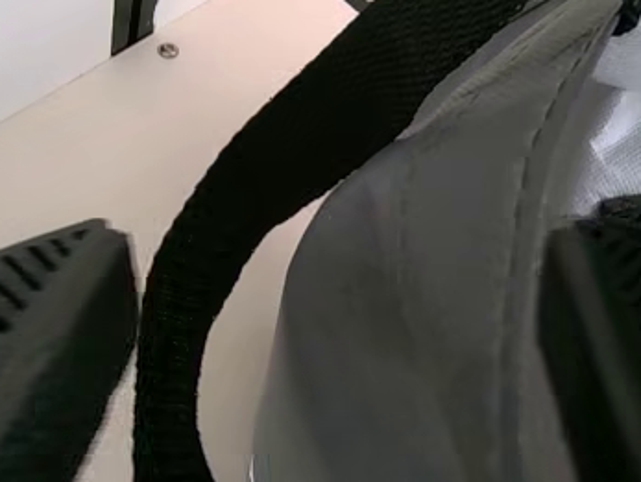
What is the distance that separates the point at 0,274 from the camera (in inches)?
4.12

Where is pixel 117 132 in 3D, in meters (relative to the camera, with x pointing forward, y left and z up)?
(0.497, 0.136, 0.074)

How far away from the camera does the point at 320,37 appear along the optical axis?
1.908 feet

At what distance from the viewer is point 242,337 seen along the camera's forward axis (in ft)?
1.518

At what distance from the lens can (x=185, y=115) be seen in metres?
0.516

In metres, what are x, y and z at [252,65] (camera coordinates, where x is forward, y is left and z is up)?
(0.550, 0.052, 0.135)

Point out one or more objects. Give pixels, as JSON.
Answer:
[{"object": "loose strap", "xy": [187, 318]}]

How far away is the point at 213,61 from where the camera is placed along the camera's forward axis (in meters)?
0.541

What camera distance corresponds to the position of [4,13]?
0.401 metres

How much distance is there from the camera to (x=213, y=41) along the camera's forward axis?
549 millimetres

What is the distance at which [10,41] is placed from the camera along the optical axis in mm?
423
